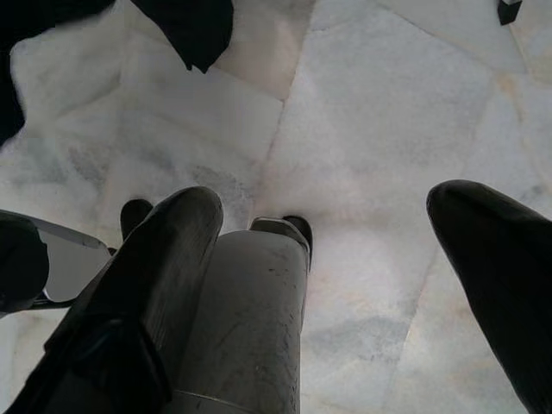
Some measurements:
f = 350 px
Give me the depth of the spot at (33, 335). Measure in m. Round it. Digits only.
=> 0.63
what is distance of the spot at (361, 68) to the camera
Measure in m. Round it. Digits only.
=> 0.55
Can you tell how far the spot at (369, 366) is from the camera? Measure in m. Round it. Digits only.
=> 0.60
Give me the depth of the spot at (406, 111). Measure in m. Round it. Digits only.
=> 0.55
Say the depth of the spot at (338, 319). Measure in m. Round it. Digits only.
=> 0.59
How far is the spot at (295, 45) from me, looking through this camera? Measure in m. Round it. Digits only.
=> 0.55
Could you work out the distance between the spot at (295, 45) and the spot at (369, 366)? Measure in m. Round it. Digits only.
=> 0.55
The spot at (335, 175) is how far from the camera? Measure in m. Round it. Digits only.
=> 0.56
